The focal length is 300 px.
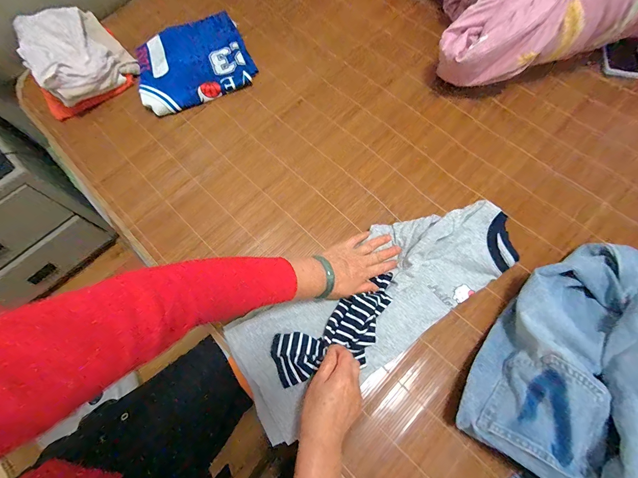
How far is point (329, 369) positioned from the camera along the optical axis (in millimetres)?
415

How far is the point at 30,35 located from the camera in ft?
1.932

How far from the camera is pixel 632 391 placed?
36.4cm

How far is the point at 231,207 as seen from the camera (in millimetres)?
566

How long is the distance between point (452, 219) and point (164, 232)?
0.502 meters

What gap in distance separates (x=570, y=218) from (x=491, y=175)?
15.1 centimetres

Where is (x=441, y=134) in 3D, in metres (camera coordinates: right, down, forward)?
(0.245, -0.209, 0.620)

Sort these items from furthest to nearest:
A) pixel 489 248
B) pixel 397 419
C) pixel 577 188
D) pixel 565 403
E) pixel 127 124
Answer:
pixel 127 124 → pixel 577 188 → pixel 489 248 → pixel 397 419 → pixel 565 403

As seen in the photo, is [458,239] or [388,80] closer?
[458,239]

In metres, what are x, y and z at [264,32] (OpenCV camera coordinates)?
(-0.128, -0.478, 0.708)

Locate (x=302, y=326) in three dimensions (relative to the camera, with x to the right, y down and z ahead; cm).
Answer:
(-2.7, 14.2, 48.4)

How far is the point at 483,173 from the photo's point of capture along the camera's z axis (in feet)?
1.948

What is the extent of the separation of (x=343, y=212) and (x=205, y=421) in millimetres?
460

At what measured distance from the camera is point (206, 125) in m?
0.630

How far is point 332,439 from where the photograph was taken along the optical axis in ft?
1.191

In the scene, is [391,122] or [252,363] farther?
[391,122]

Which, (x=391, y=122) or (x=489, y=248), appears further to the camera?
(x=391, y=122)

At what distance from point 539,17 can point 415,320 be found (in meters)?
0.539

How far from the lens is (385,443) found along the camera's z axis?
0.433 m

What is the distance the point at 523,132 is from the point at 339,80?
393 mm

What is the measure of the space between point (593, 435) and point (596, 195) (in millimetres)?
418

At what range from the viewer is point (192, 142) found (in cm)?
61.6

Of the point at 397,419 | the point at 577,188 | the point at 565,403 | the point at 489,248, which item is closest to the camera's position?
the point at 565,403
